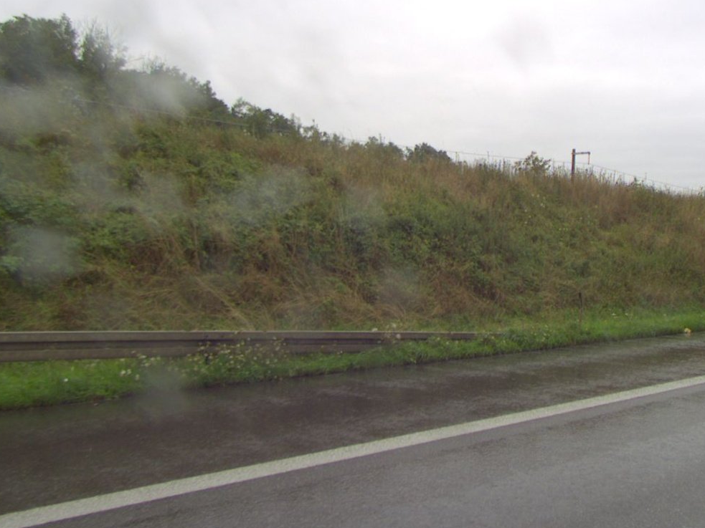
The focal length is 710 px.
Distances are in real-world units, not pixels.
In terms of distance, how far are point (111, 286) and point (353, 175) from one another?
897cm

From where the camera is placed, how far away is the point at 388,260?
1671cm

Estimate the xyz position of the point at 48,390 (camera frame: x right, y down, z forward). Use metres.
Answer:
(-3.24, 1.30, 7.84)

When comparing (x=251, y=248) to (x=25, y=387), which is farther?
(x=251, y=248)

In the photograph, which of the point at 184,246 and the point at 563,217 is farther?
the point at 563,217

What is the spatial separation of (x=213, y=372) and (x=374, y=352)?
8.90 ft

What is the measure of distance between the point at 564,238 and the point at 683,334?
693 cm

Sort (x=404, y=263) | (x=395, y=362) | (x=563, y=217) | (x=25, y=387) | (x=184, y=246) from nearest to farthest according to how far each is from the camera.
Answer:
(x=25, y=387) → (x=395, y=362) → (x=184, y=246) → (x=404, y=263) → (x=563, y=217)

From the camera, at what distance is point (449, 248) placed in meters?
18.3

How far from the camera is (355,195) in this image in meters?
19.1

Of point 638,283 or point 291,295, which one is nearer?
point 291,295

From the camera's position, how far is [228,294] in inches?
527

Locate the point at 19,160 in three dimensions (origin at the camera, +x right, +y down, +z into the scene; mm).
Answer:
(-6403, -1921, 14139)

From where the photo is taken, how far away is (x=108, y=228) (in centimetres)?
1330

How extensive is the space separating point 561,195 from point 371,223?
449 inches

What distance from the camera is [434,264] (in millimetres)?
17200

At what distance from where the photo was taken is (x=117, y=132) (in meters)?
16.6

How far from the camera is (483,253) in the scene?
18.0 metres

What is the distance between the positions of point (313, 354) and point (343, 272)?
553 cm

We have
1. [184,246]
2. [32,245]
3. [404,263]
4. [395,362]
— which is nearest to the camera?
[395,362]

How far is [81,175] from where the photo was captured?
15.0 m

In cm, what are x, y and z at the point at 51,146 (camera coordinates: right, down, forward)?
(-640, -242, 1564)

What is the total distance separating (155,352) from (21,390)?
5.34 ft
